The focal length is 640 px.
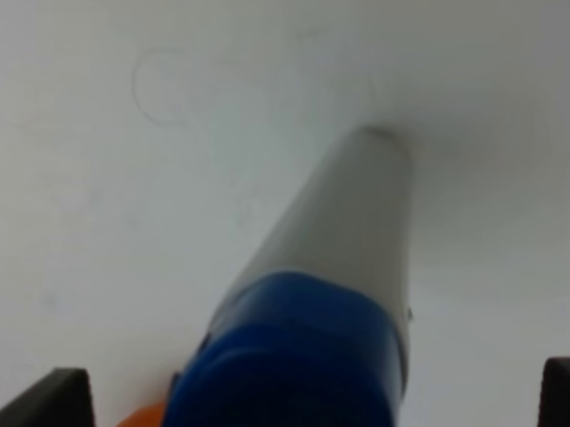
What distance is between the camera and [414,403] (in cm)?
27.9

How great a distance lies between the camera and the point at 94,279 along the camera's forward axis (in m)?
0.270

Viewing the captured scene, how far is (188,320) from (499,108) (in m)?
0.150

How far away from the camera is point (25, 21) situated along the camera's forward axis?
240mm

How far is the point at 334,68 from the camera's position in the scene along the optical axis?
235 millimetres

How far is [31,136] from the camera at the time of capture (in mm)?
253

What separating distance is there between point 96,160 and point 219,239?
0.185ft

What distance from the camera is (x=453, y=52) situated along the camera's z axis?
238mm

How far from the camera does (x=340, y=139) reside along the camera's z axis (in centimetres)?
24.1

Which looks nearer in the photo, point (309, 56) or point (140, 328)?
point (309, 56)

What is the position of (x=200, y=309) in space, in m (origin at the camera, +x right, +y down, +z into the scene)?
(-0.035, 0.040, 0.270)

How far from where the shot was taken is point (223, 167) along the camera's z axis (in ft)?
0.818

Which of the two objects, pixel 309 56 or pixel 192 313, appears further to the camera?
pixel 192 313

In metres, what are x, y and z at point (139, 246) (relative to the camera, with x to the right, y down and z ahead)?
(-0.059, 0.013, 0.263)

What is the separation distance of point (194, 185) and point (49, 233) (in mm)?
65

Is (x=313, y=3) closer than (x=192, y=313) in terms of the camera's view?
Yes

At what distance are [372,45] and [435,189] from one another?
6.1 cm

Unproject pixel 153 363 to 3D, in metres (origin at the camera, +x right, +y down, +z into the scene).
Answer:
(-0.057, 0.065, 0.281)

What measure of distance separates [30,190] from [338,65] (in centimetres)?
13.1

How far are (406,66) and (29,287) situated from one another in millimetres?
178

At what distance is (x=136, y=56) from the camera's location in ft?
0.786
